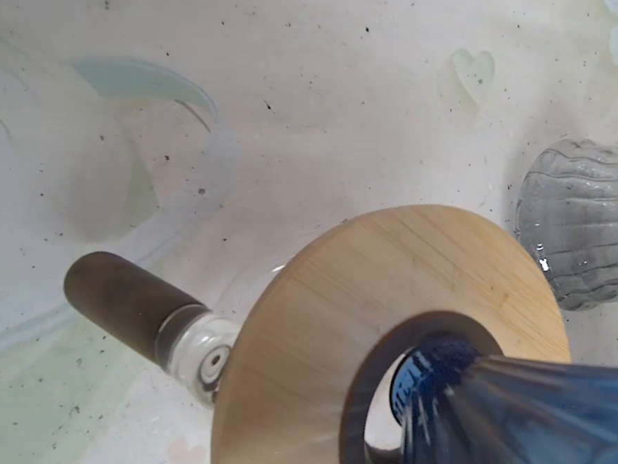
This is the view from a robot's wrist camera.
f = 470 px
> Estimate the true distance between the spot at pixel x=4, y=398 and the spot at pixel x=549, y=165.
About 0.293m, straight-line.
> Please determine whether the spot at pixel x=549, y=165 is closer to the camera than the spot at pixel x=175, y=54.
Nope
> how far away is the spot at pixel x=609, y=276 from the camera in this shot
It's 0.245m away.
> Estimate depth: the spot at pixel x=129, y=144.
Estimated at 0.224m.
> What is the depth value of the spot at pixel x=515, y=124?
Around 0.299m.
